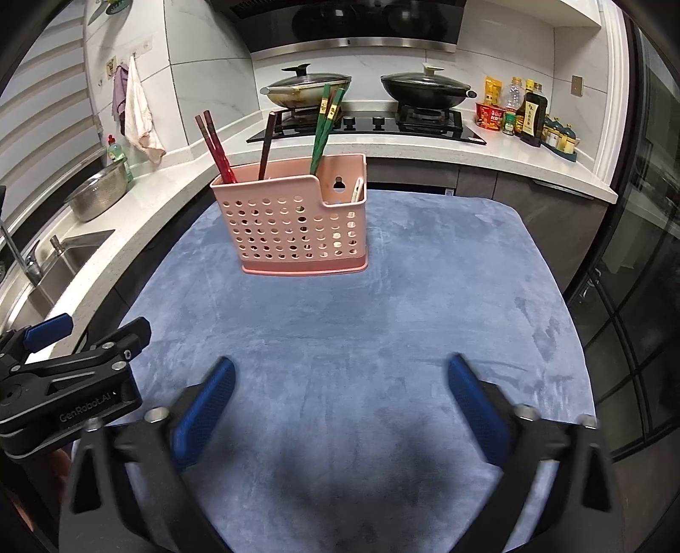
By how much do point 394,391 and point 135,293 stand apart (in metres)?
0.52

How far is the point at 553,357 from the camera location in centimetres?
23.6

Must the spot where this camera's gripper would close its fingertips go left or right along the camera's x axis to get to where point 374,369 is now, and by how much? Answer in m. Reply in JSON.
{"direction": "right", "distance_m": 0.033}

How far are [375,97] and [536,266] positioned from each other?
1.03 metres

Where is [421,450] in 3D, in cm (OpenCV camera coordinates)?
(7.3, 14.9, 19.8)

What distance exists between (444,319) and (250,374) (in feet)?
0.75

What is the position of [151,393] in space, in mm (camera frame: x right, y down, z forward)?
(-235, 133, 243)

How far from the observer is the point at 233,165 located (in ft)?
2.25

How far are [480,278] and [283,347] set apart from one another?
276 mm

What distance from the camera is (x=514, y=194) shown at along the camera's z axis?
624mm

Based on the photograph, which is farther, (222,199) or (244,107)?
(244,107)

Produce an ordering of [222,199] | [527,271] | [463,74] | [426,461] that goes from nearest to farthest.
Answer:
[426,461]
[222,199]
[527,271]
[463,74]

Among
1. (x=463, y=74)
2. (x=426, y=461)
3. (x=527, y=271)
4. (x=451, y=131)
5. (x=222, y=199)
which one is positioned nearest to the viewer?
(x=426, y=461)

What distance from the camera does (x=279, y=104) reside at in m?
0.74

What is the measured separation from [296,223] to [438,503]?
32.8 cm

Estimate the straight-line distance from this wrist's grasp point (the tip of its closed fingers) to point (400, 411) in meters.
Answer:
0.14

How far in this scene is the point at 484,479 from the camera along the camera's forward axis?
6.53 inches

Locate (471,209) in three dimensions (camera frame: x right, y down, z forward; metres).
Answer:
(0.253, -0.150, 0.453)

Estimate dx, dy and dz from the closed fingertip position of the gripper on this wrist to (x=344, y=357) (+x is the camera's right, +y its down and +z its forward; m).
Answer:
(0.001, 0.039, 0.144)

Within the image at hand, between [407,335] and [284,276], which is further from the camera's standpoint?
[284,276]

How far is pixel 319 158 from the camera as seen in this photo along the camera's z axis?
27.4cm

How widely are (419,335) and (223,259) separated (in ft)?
1.05

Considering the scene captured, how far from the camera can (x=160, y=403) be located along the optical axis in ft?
0.77

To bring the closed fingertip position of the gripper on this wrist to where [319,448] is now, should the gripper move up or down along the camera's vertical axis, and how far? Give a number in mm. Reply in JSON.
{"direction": "down", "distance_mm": 112}

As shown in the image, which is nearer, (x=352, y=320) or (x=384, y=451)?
(x=384, y=451)

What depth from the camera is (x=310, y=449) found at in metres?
0.21

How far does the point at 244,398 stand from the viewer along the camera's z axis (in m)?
0.24
